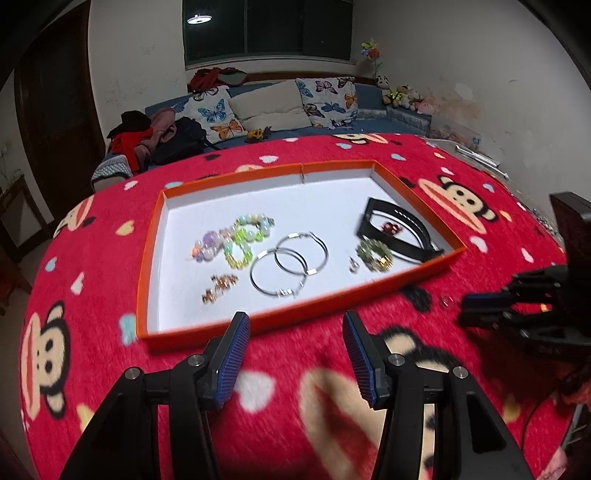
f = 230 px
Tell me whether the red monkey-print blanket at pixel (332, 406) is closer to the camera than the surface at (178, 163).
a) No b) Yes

b

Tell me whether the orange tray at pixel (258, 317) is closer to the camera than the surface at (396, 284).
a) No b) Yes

b

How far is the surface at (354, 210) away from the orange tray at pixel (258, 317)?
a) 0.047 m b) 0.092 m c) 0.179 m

c

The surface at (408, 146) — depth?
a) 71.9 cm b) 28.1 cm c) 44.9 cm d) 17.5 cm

c

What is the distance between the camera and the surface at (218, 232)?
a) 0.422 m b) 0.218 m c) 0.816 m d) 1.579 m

b

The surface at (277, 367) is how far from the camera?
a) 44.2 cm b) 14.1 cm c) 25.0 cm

b

